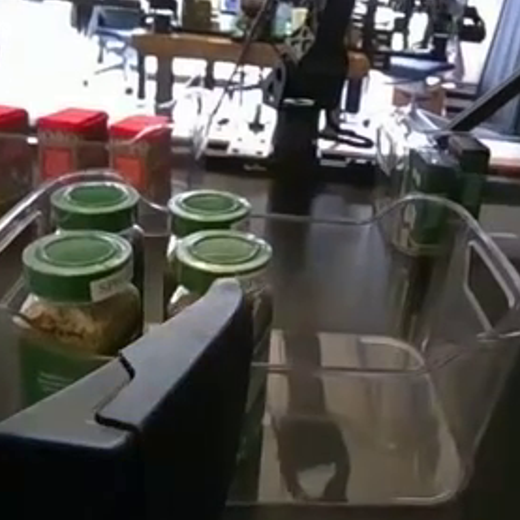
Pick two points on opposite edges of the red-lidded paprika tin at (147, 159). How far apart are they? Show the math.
Actual size ≈ 5.3 cm
Endpoints: (111, 159), (169, 159)
Size in the image = 169 − 111 = 58 px
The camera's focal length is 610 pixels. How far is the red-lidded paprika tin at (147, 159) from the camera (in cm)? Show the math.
Distance = focal length × actual size / size in the image = 610 × 5.3 / 58 = 55.7 cm
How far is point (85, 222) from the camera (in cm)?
26.2
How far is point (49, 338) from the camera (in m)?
0.25
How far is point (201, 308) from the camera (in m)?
0.09
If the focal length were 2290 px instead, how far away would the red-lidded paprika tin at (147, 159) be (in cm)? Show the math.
Distance = focal length × actual size / size in the image = 2290 × 5.3 / 58 = 209.3 cm
